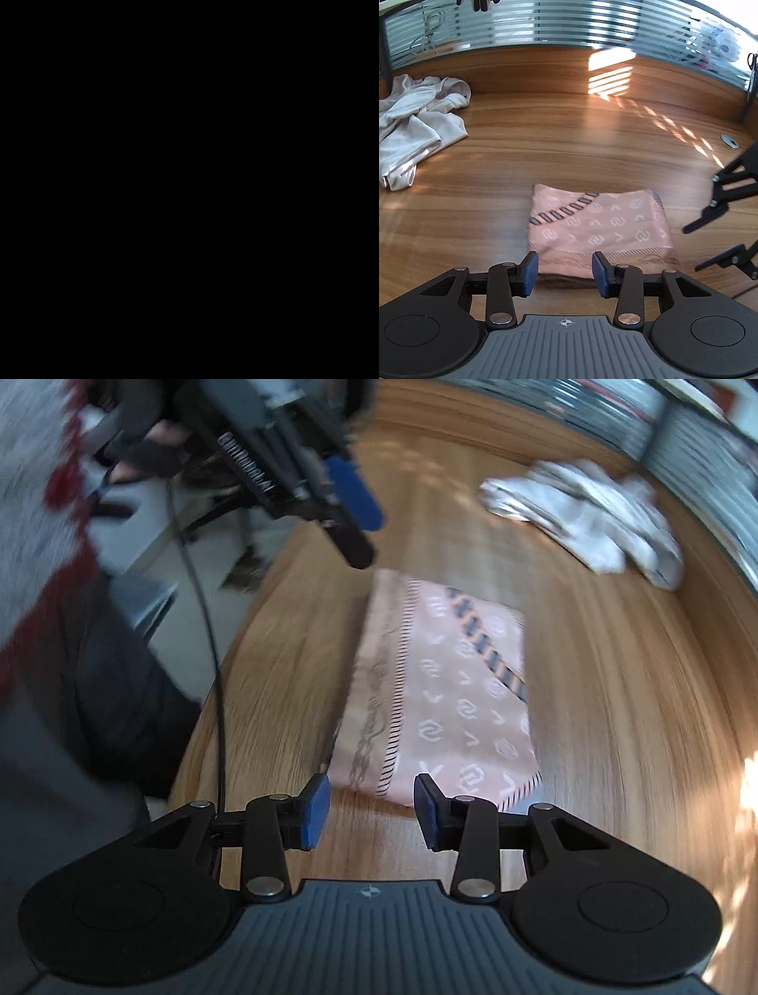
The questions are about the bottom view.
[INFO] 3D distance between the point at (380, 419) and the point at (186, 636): 939 mm.
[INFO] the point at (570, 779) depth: 243 mm.
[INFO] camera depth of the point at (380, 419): 594 mm.
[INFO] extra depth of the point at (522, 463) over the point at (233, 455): 505 mm.
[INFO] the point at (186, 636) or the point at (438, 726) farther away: The point at (186, 636).
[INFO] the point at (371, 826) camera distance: 209 mm.
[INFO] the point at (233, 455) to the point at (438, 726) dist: 194 mm.
